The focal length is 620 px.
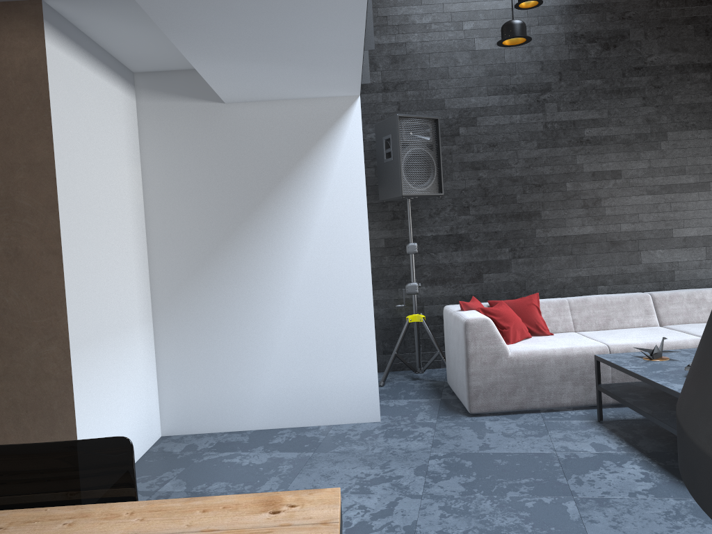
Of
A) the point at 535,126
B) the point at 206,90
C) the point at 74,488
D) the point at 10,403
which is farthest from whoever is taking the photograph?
the point at 535,126

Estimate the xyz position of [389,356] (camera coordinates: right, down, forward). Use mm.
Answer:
(315, 864, 5878)

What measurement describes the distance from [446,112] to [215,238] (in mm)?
2719

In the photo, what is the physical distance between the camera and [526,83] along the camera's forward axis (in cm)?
580

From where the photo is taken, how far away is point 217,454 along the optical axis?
380cm

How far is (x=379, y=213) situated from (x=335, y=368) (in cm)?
202

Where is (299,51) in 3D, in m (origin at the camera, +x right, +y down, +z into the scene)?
(-0.29, -1.10, 3.18)

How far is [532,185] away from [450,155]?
837mm

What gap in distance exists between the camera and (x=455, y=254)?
5.85 metres

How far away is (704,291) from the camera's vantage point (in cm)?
499

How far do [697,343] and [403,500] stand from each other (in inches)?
99.8

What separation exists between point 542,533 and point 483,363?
1729 millimetres

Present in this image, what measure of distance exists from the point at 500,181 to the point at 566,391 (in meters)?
2.32

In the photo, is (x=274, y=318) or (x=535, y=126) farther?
(x=535, y=126)

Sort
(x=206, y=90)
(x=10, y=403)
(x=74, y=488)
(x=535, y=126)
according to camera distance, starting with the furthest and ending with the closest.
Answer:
(x=535, y=126) → (x=206, y=90) → (x=10, y=403) → (x=74, y=488)

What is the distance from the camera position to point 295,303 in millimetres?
4234

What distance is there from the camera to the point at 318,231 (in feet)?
13.8

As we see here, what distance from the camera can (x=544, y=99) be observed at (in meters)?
5.81

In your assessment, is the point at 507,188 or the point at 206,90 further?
the point at 507,188

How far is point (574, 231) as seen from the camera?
5.86 metres

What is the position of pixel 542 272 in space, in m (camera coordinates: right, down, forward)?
(1.78, 0.07, 5.87)

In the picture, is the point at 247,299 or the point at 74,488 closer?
the point at 74,488

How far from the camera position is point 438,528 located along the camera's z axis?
264cm
